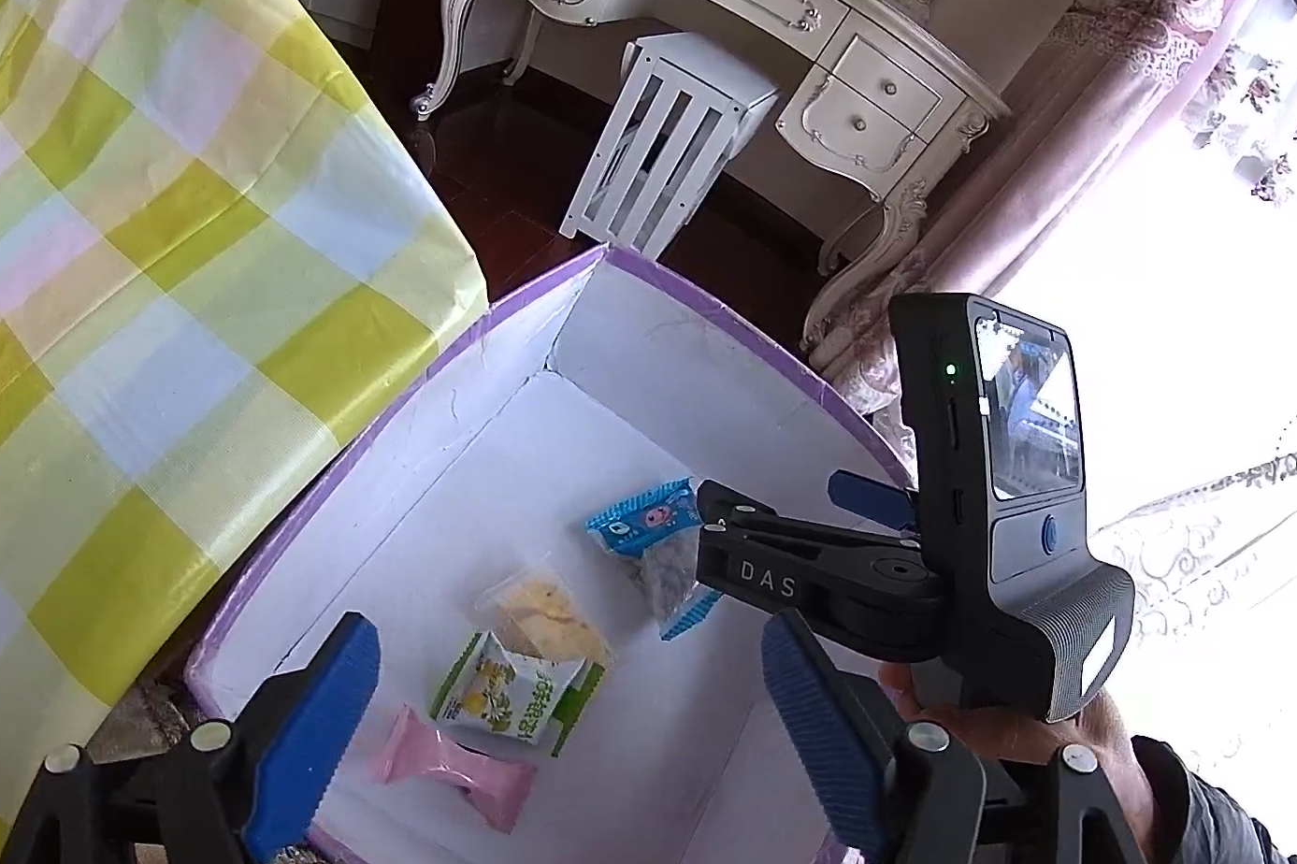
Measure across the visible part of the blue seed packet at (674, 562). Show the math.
Physical span ≈ 8.5 cm
Endpoints: (632, 496), (707, 615)
Apparent span = √((707 - 632)² + (615 - 496)²) = 141 px
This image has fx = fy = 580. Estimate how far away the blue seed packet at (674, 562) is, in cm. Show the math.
Depth = focal length × physical span / apparent span = 580 × 8.5 / 141 = 35.0 cm
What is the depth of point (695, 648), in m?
0.331
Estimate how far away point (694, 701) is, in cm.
31.4
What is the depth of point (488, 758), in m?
0.246
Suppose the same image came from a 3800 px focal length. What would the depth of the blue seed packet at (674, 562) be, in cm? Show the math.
Depth = focal length × physical span / apparent span = 3800 × 8.5 / 141 = 229.1 cm
